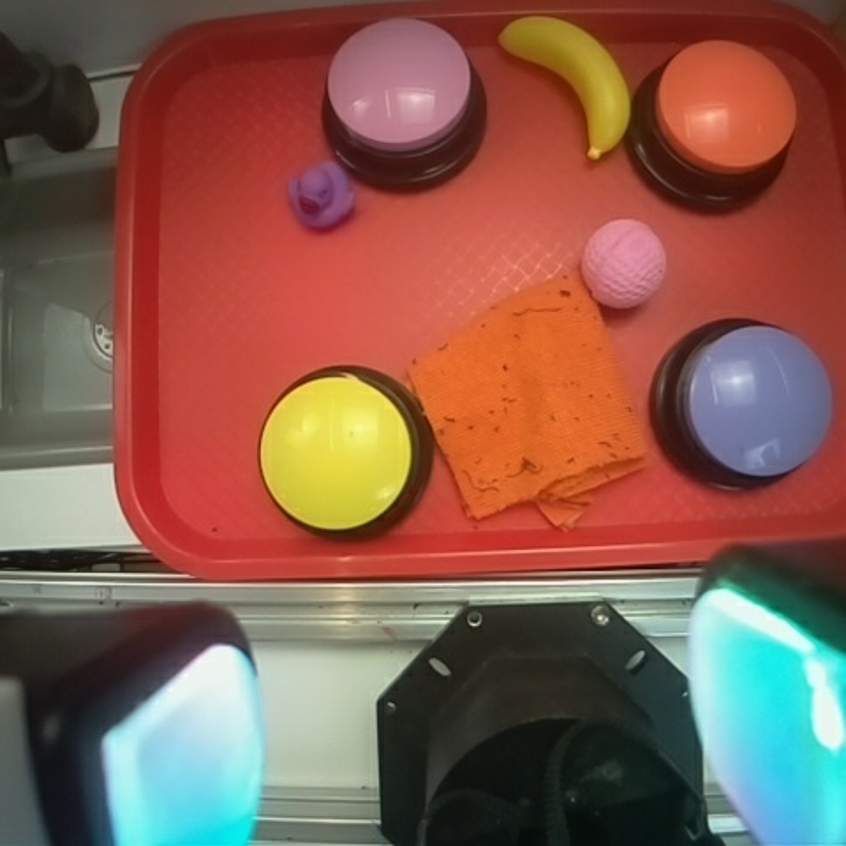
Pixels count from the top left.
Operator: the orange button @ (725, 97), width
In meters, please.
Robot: 0.070 meters
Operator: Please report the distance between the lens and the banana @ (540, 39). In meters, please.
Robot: 0.307 meters
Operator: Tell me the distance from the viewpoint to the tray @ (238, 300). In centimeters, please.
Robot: 32.2 centimeters
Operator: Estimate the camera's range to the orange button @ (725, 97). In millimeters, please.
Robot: 280 millimeters
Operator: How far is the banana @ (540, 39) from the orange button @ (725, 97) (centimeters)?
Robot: 10.5 centimeters
